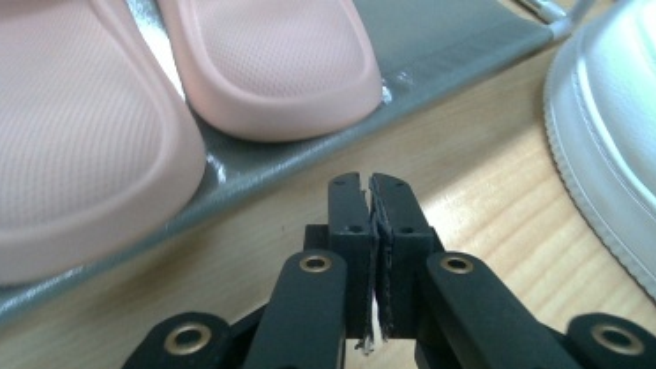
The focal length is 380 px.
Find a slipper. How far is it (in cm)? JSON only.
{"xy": [279, 69], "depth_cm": 15.4}
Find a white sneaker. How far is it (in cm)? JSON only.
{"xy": [630, 85], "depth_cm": 16.7}
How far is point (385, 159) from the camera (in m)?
0.182
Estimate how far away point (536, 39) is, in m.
0.243
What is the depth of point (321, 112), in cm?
15.6
